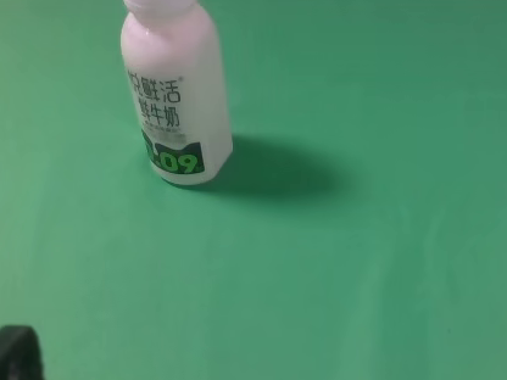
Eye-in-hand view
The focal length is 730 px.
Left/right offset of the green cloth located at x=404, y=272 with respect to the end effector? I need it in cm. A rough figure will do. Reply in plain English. Centering the tool tip on the green cloth located at x=404, y=272 calls for a sideways translation of 6 cm right.
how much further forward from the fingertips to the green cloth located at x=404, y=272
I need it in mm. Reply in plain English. Along the gripper's pointing direction, the green cloth located at x=404, y=272 lies ahead of the fingertips by 289 mm.
